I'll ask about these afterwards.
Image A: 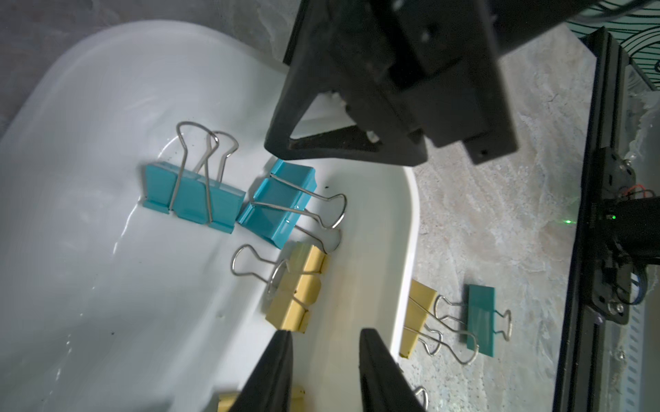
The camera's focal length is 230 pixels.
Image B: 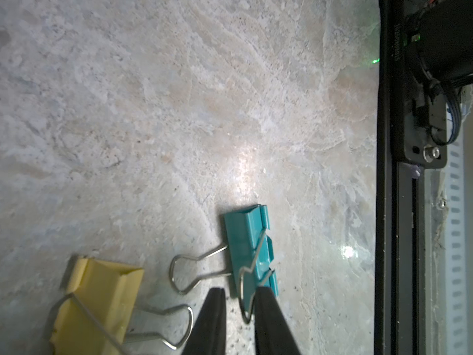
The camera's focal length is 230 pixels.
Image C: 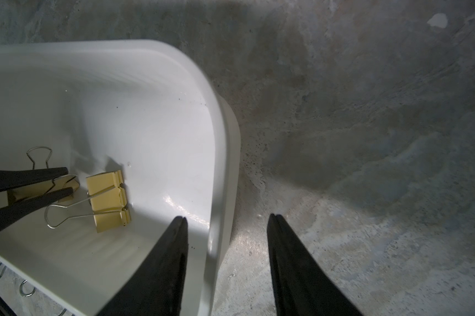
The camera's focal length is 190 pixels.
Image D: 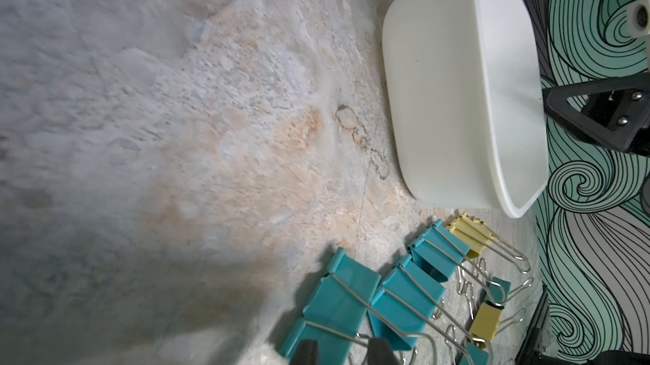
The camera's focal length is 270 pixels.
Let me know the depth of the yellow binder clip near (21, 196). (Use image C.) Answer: 0.175 metres
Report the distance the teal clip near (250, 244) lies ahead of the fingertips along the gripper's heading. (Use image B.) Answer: 0.027 metres
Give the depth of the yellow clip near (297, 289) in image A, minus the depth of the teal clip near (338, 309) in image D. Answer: 0.024 metres
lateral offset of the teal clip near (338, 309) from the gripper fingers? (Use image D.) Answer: Left 0.002 metres
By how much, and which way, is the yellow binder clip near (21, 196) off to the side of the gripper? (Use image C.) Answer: Left 0.189 metres
